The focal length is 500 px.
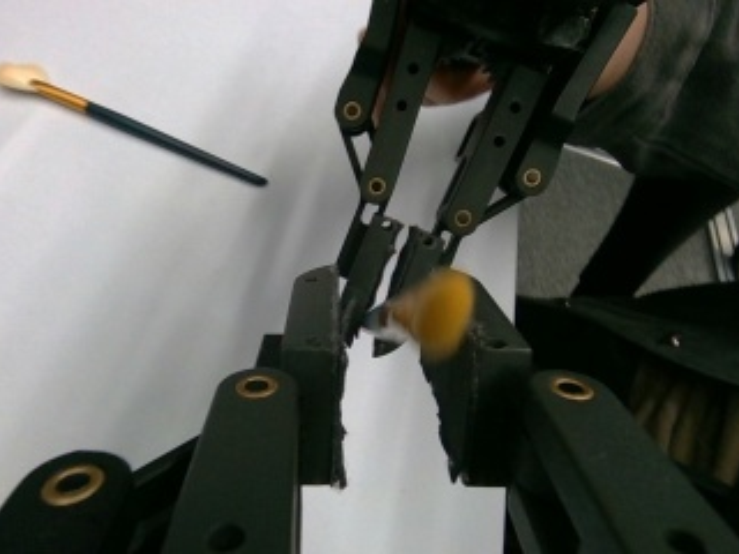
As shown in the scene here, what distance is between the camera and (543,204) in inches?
51.57

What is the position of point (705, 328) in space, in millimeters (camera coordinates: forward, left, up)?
(340, -220, -34)

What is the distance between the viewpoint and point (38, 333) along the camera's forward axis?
8.11 inches

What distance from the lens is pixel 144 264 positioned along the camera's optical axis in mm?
234

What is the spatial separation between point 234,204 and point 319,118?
8.6 cm

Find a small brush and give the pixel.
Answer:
(423, 315)

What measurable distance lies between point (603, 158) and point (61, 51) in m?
1.452

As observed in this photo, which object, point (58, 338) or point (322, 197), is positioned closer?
point (58, 338)

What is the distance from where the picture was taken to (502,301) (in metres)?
0.273

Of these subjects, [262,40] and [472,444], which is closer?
[472,444]

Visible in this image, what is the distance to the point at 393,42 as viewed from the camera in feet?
0.489

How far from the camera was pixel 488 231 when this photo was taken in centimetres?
29.6

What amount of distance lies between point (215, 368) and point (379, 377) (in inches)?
2.93

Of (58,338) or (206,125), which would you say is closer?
(58,338)

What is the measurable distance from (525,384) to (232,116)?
265mm

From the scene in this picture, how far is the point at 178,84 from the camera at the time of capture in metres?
0.298

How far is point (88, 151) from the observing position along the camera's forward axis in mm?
259

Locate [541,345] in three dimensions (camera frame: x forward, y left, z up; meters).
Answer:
(0.393, -0.131, -0.052)
